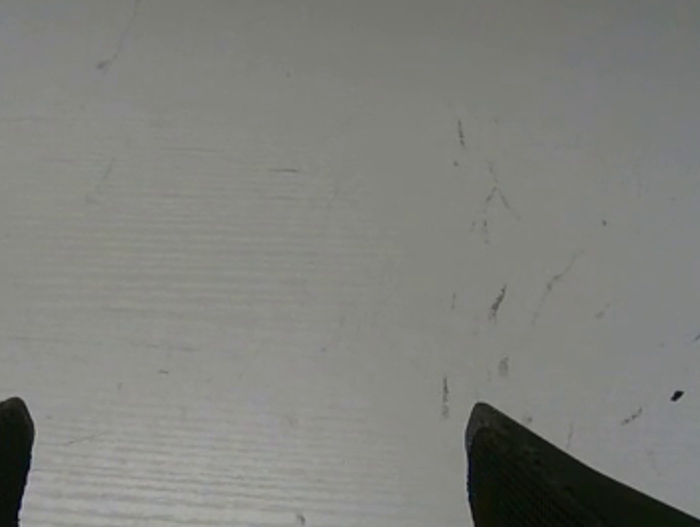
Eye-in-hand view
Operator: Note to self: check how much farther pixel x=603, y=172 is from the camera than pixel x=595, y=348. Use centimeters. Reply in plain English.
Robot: 4.7 cm more distance.
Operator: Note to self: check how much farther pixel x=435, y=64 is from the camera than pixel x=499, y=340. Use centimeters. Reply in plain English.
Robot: 7.4 cm more distance.
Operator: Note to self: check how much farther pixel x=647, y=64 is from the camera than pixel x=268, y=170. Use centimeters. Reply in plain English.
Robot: 5.9 cm more distance.
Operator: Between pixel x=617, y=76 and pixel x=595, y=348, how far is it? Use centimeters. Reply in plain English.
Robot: Somewhere around 14.2 cm.
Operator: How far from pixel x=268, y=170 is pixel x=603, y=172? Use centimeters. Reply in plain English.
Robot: Looks like 13.8 cm.
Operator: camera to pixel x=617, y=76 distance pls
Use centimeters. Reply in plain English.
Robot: 36.9 cm from the camera.
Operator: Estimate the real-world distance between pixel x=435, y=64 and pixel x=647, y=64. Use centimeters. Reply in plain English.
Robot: Approximately 9.8 cm.
